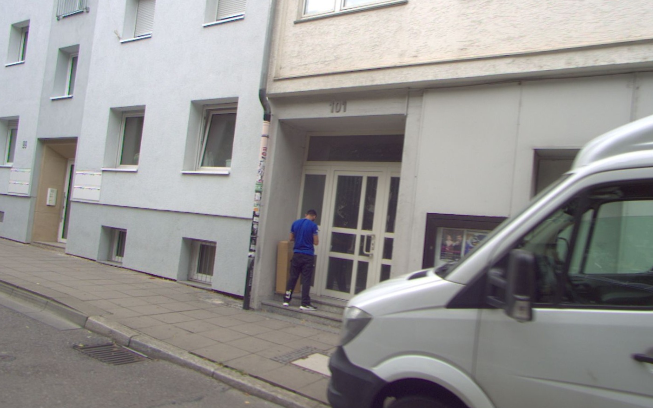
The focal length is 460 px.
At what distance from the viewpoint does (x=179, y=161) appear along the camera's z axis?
31.4 feet

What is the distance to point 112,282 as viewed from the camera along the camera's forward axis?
27.4 feet

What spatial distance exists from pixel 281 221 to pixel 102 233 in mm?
5250

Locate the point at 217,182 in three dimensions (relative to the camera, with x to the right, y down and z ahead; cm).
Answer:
(-206, -39, 887)

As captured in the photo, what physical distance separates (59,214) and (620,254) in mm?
13845

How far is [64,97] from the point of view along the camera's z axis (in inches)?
481

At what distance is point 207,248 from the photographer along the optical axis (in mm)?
9392

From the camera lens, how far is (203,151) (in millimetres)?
9770

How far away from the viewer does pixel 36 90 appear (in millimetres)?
13114

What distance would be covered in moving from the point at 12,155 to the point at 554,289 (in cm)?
1643

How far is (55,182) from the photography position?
13.0 m

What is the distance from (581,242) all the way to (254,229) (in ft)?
18.9

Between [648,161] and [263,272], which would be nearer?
[648,161]

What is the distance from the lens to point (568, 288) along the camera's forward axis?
2356mm

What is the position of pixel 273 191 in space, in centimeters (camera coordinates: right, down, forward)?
(-89, -20, 785)

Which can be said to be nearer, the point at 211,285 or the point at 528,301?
the point at 528,301

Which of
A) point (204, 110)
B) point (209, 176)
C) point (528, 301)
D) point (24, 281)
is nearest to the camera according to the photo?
point (528, 301)

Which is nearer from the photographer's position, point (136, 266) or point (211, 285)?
point (211, 285)

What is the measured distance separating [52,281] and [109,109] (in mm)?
4682

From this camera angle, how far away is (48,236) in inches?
505

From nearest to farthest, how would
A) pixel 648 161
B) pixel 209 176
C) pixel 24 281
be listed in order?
pixel 648 161 < pixel 24 281 < pixel 209 176

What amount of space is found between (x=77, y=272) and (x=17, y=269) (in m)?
0.96

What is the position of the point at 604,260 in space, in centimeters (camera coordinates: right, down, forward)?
(143, 28, 228)
